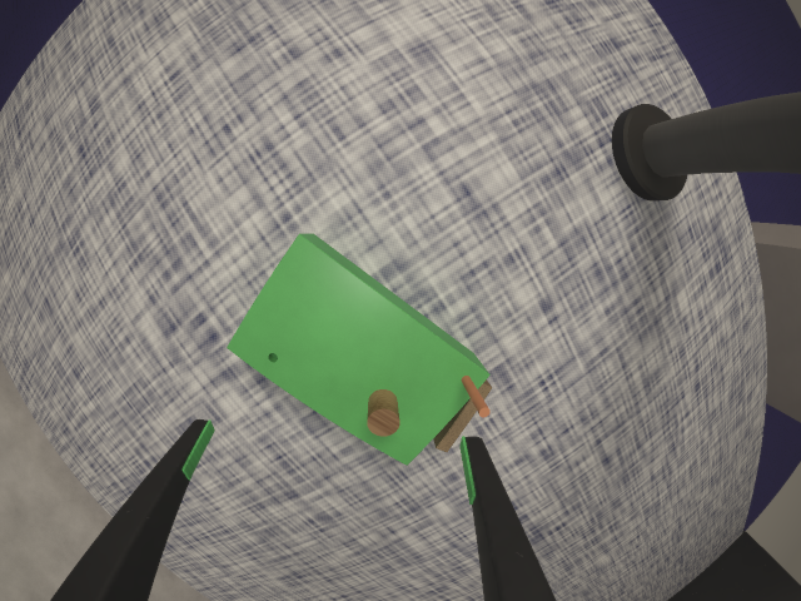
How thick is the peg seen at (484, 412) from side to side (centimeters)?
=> 0.6
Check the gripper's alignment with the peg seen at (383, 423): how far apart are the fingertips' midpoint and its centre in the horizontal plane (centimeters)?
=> 4.2
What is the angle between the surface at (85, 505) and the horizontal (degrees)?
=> 90
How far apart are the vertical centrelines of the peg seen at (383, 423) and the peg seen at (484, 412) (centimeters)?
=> 5.7
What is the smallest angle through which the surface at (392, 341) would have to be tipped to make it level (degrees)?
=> 0
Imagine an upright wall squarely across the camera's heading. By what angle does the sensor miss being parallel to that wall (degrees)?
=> 78
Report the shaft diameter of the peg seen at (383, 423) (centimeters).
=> 2.0
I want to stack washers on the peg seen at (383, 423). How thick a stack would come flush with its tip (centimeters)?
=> 2.7
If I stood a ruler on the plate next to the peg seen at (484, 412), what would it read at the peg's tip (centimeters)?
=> 4.5
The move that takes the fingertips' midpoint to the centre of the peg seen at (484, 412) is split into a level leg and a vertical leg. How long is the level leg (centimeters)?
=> 7.9
